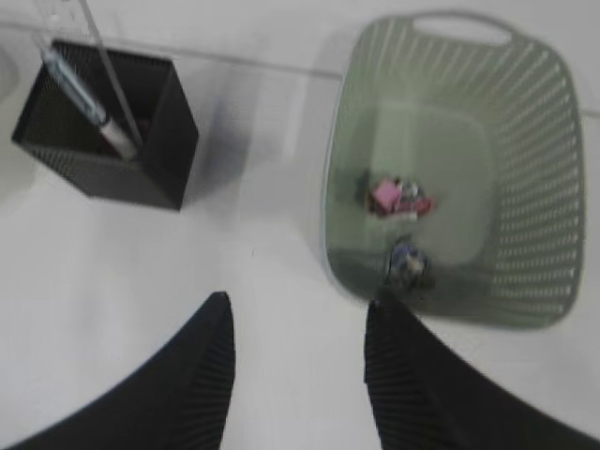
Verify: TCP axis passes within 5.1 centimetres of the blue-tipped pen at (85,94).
No.
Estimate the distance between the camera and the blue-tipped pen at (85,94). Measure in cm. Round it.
28
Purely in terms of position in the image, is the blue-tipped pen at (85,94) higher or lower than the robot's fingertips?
Higher.
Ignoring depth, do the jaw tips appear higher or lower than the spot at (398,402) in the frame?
Higher.
